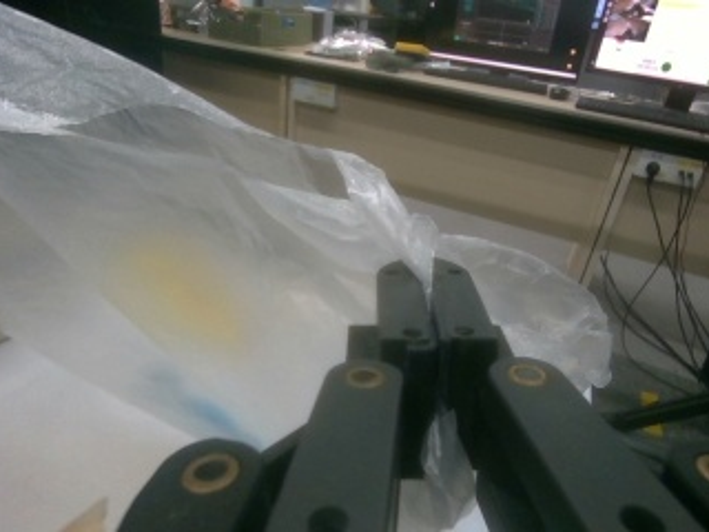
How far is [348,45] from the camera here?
6.136ft

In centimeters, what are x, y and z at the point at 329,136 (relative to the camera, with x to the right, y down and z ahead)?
(-9.5, -49.5, 184.5)

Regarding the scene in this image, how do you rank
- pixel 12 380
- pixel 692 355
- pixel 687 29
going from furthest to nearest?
pixel 692 355, pixel 687 29, pixel 12 380

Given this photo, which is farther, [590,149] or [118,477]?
[590,149]

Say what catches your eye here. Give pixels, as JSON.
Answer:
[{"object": "film", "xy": [127, 256]}]

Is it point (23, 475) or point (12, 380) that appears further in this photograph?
point (12, 380)

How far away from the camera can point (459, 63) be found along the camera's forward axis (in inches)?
74.30

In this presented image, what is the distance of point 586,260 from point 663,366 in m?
0.445

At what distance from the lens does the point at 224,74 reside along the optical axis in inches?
74.47

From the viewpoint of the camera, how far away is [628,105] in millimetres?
1490

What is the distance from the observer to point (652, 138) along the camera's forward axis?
3.463ft

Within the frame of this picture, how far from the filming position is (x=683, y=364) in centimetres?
159.0

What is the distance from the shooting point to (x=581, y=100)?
1.479m

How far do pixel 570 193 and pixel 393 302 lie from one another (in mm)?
1651

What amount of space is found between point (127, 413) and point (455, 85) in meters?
1.454

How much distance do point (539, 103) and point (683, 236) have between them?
1.973ft

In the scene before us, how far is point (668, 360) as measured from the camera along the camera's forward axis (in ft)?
5.319

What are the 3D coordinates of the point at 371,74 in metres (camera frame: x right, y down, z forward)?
(0.056, -0.621, 1.557)
